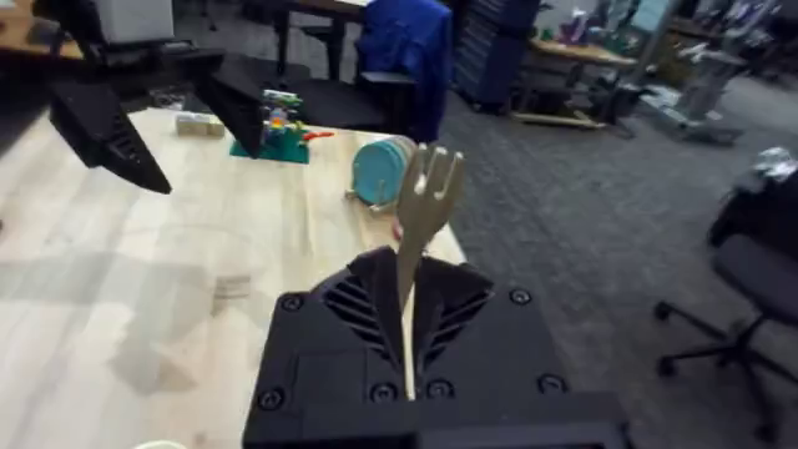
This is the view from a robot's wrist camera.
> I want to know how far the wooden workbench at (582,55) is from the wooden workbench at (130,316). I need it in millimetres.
4131
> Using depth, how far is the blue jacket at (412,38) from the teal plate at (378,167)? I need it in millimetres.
1347
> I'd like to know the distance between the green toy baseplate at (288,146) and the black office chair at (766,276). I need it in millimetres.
1759
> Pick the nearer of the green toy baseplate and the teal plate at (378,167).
teal plate
